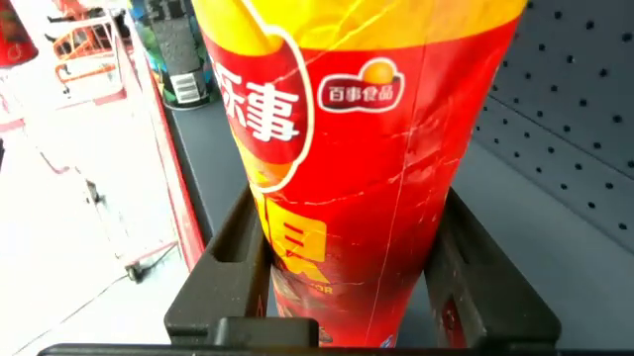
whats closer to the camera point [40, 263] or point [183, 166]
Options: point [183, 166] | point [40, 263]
point [183, 166]
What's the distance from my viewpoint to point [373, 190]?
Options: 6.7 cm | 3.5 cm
6.7 cm
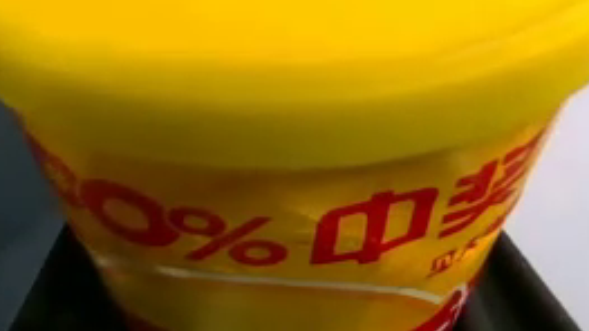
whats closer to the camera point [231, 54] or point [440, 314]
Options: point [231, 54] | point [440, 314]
point [231, 54]
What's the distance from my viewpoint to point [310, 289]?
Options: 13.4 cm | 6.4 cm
6.4 cm
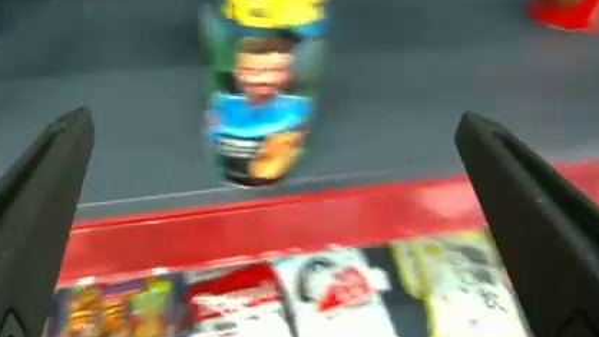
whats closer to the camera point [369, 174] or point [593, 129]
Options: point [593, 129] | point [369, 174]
point [369, 174]
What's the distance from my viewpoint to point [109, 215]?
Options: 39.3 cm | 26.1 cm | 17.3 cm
26.1 cm
